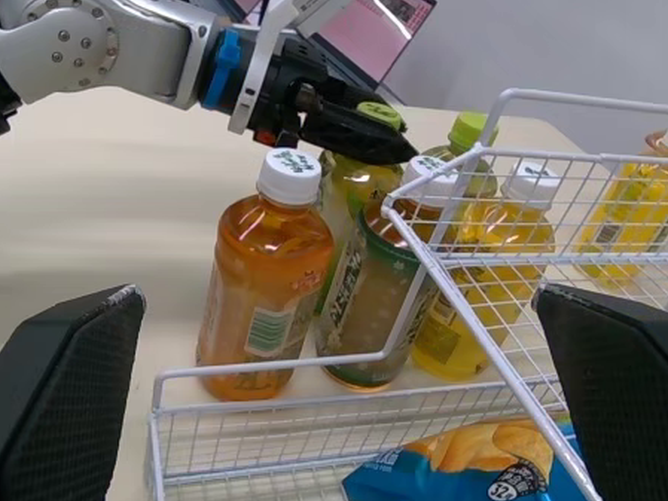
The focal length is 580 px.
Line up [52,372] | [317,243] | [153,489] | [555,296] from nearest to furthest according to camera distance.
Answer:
[52,372] < [555,296] < [153,489] < [317,243]

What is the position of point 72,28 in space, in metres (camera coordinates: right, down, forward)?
(-0.129, -0.109, 0.276)

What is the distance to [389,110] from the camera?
0.364 m

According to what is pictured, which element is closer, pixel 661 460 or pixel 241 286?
pixel 661 460

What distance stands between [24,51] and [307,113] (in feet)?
0.488

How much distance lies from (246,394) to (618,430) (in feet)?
0.897

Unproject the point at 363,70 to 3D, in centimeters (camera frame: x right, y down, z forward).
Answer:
(5.8, -35.9, 116.5)

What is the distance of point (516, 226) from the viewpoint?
33.6 cm

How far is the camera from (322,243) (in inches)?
11.71

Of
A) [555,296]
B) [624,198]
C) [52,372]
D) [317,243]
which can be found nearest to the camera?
[52,372]

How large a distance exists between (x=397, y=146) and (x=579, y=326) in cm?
26.6

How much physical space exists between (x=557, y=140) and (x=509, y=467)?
67.1 cm

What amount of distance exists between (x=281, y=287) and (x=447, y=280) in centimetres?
11.3

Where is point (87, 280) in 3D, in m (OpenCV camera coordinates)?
(-0.167, 0.020, 0.383)

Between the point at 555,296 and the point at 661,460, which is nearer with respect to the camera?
the point at 661,460

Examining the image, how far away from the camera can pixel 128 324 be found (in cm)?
9.2

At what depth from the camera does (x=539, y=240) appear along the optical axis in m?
0.343

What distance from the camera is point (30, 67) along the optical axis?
278 millimetres

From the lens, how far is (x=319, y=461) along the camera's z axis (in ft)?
1.048

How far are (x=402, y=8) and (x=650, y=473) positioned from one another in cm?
117.1

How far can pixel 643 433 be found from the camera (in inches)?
2.95

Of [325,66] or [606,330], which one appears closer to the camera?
[606,330]

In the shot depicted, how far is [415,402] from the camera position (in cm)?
36.6
